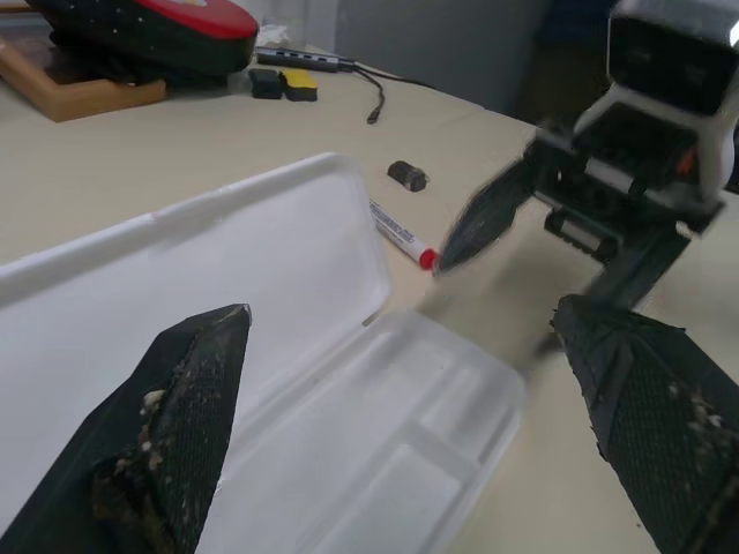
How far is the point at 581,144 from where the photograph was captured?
0.180 metres

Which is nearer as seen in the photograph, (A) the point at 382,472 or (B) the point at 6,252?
(A) the point at 382,472

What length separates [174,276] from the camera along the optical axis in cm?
16.9

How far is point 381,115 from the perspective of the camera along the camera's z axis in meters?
0.560

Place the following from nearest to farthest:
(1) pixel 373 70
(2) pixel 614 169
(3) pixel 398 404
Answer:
(2) pixel 614 169
(3) pixel 398 404
(1) pixel 373 70

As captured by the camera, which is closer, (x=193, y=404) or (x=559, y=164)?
(x=193, y=404)

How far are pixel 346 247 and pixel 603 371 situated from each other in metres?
0.168

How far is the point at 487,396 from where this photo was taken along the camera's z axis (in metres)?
0.236

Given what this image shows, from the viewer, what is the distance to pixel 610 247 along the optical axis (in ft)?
0.630

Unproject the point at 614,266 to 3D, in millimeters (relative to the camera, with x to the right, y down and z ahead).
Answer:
(93, -5, 172)

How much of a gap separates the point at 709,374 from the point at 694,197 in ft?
0.451

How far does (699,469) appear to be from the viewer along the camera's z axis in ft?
0.200

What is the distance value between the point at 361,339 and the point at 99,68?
1.284 ft

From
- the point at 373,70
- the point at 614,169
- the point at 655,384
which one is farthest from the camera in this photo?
the point at 373,70

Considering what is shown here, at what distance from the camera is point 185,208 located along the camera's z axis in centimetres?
16.6

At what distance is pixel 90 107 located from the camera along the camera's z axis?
42.6 cm

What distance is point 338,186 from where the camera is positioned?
23.2cm

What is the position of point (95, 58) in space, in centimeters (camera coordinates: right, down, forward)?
(-26.4, -21.3, 43.2)

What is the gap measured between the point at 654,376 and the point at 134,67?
51.5 cm

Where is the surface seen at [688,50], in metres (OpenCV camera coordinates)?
(0.097, -0.069, 0.136)

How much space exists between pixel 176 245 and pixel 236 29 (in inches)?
16.39

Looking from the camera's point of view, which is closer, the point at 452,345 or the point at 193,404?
the point at 193,404

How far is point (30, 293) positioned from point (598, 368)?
154 mm
